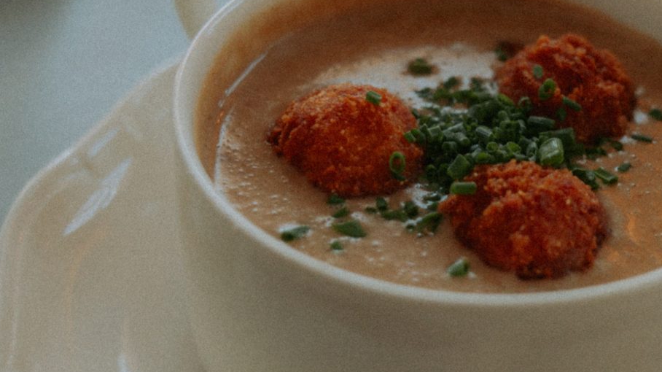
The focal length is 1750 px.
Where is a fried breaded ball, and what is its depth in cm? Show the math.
Position in the image: (530, 219)
Edges: (444, 204), (604, 233)
Size in the image = √((604 − 444)² + (233 − 204)²) = 163 px
Actual size ≈ 3.1 cm
Distance from the camera = focal length × actual size / size in the image = 1750 × 3.1 / 163 = 33.3 cm
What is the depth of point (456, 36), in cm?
40.6
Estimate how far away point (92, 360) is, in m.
0.33
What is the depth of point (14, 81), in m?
0.45
